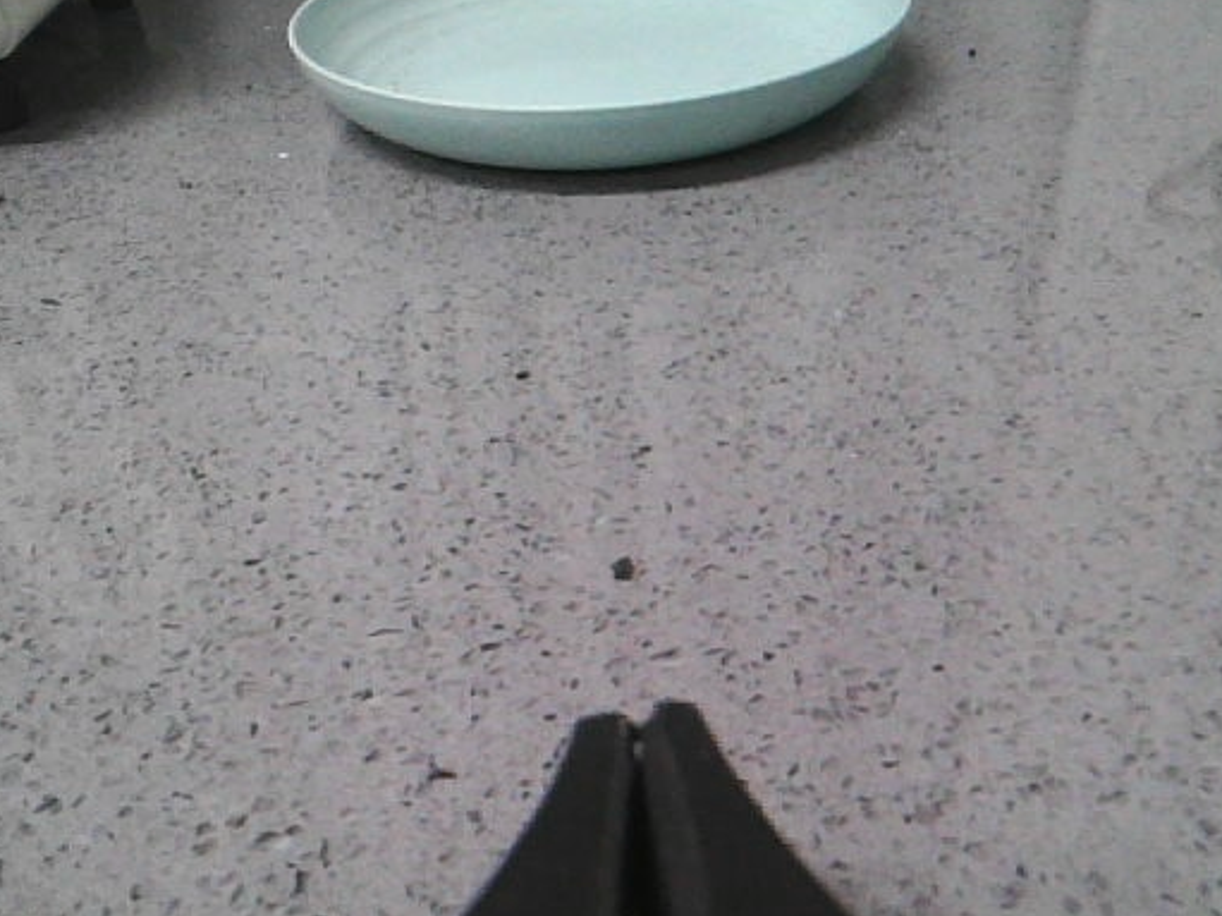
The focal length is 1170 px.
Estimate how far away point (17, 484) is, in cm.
23.2
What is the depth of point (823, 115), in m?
0.371
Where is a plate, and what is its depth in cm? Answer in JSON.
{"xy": [546, 49], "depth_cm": 42.5}
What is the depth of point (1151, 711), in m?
0.174
